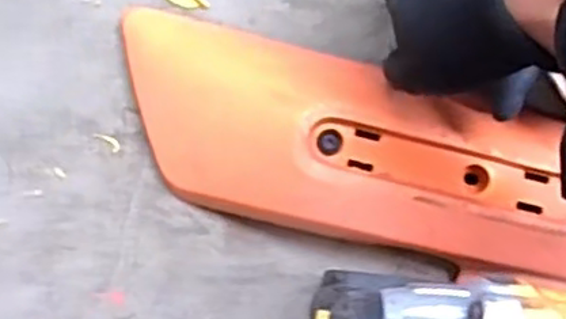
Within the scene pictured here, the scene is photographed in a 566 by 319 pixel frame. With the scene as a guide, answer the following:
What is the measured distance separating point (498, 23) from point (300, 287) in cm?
21.6

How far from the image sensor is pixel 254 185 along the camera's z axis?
46.0 cm

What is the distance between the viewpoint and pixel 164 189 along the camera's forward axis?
48.2 cm

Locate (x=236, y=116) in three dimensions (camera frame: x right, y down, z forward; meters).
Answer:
(-0.026, -0.024, 0.460)

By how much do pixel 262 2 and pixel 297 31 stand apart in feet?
0.093

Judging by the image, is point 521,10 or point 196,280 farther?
point 196,280

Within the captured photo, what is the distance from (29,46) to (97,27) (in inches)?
1.67

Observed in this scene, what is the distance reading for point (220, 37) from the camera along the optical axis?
0.468m

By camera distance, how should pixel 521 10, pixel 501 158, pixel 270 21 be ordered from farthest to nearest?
pixel 270 21 → pixel 501 158 → pixel 521 10

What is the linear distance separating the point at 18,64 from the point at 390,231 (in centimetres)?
24.3

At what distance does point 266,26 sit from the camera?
50.2 cm

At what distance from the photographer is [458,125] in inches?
17.58

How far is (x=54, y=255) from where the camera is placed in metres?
0.471

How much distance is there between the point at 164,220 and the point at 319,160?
105 millimetres

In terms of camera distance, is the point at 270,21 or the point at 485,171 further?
the point at 270,21

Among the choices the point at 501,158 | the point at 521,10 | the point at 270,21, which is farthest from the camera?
the point at 270,21

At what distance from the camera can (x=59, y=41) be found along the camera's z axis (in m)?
0.494

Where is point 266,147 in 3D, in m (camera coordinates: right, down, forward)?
(-0.009, -0.007, 0.456)

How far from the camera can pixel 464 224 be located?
1.448ft

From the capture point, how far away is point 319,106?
434 mm

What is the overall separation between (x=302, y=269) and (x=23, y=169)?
174 millimetres

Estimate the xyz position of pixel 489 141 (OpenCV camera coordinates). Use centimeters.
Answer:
(11.1, -1.0, 44.5)
